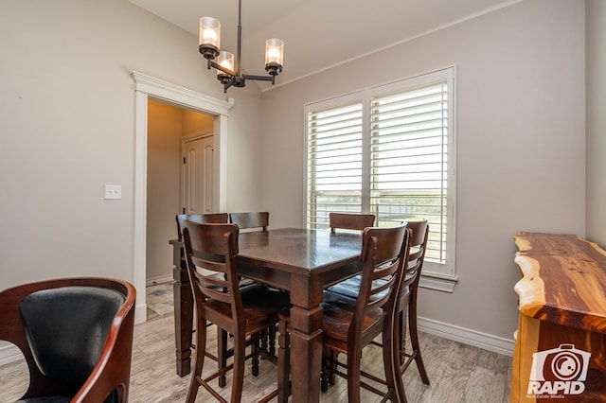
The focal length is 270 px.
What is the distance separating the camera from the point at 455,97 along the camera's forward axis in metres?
2.27

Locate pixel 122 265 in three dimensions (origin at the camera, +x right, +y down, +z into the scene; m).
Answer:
(-1.66, 0.59, 2.47)

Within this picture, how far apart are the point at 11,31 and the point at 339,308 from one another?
9.67 ft

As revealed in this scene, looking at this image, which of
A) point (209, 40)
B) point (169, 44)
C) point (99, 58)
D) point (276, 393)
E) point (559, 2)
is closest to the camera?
point (276, 393)

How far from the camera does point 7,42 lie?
1915 mm

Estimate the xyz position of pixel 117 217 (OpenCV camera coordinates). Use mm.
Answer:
(-1681, 142, 2441)

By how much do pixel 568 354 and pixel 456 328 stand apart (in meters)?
1.90

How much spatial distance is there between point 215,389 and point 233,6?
10.5 ft

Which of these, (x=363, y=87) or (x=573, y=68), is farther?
(x=363, y=87)

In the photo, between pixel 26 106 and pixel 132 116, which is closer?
pixel 26 106

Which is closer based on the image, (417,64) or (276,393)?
(276,393)

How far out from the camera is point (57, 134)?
2119mm

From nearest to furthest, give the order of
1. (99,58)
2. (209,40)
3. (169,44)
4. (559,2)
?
(209,40)
(559,2)
(99,58)
(169,44)

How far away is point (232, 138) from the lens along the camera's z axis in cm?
345

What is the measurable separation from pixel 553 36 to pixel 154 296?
4444 mm

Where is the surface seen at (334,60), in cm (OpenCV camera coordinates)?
(35, -158, 300)

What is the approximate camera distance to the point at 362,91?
2820 mm

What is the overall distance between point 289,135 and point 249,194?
95cm

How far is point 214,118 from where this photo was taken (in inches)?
132

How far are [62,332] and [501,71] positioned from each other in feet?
9.76

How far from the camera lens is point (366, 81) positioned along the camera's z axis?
280 cm

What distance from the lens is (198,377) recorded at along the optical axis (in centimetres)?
139

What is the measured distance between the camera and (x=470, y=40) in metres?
2.22
